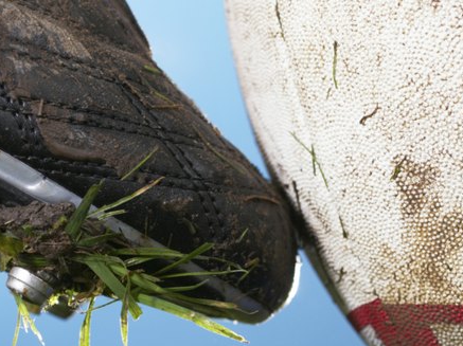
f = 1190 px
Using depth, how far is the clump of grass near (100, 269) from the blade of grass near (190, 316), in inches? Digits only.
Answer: 1.1
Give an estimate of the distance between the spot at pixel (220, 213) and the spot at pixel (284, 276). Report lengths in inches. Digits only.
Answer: 1.3
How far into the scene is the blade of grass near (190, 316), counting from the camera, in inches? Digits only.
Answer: 12.3
